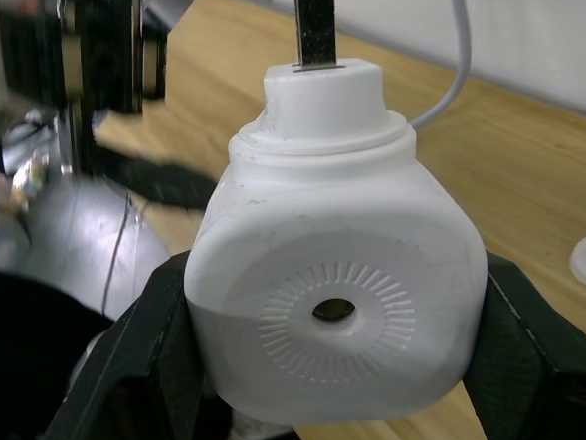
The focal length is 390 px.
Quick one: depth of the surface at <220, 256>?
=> Its depth is about 66 millimetres.
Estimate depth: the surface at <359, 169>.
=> Somewhere near 65 millimetres.
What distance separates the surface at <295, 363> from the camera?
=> I'd estimate 79 millimetres.
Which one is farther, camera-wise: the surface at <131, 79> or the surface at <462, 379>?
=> The farther one is the surface at <131, 79>.
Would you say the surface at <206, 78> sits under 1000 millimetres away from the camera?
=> yes
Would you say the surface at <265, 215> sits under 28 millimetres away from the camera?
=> no
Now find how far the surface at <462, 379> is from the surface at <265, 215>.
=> ~58 millimetres
